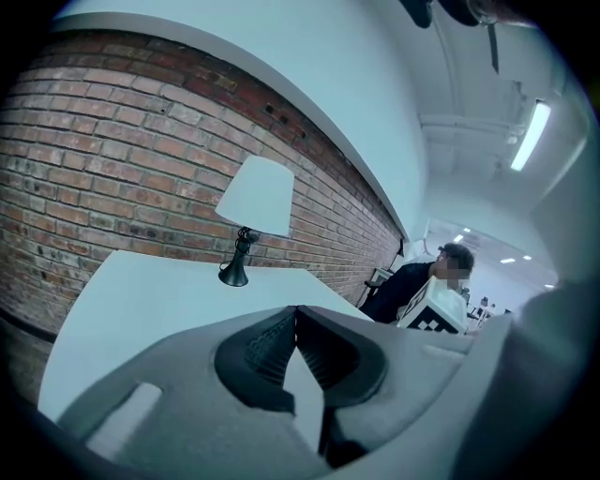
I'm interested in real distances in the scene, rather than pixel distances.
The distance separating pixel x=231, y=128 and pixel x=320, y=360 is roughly 61.7 cm.
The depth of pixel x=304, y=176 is 65.0 cm.
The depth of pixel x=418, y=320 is 11.6 cm.
